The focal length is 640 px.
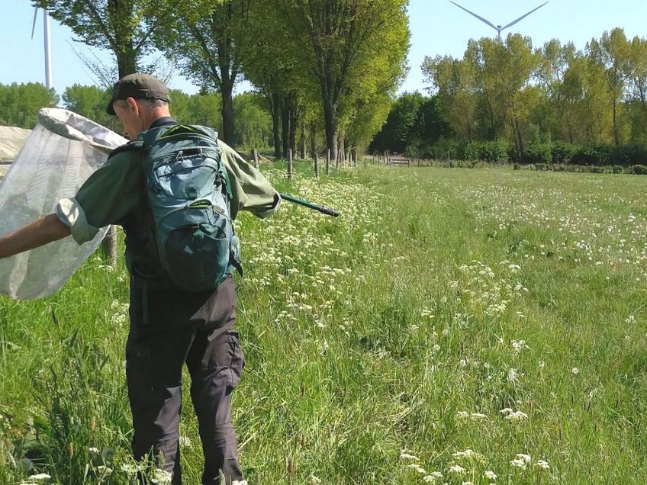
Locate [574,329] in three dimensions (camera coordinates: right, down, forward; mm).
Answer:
(2550, 889, 6698)

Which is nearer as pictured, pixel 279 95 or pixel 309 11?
pixel 309 11

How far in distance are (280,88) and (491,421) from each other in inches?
1764

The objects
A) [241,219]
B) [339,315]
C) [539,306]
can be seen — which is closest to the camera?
[339,315]

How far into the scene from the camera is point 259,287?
640 centimetres

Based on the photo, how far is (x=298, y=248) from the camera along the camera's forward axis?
795 centimetres

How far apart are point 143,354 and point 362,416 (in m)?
1.66

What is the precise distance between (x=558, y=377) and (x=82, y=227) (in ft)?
12.6

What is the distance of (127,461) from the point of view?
114 inches

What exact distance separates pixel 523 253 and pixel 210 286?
9141 mm

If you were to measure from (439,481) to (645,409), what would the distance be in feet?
7.37

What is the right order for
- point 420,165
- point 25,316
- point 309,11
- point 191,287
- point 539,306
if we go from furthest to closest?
point 420,165 > point 309,11 > point 539,306 > point 25,316 > point 191,287

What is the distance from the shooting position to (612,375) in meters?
5.59

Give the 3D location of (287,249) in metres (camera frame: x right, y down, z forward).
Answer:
(-0.43, 0.08, 7.51)

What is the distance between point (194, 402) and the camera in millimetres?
3197

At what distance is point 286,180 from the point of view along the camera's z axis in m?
18.5

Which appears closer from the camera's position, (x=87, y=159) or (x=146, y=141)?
(x=146, y=141)

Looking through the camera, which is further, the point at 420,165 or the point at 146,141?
the point at 420,165

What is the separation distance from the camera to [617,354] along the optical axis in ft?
19.8

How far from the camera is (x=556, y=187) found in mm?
29717

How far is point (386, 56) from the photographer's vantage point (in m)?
41.3

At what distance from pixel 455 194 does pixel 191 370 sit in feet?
67.8

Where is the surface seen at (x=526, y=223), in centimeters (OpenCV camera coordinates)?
(434, -40, 1410)
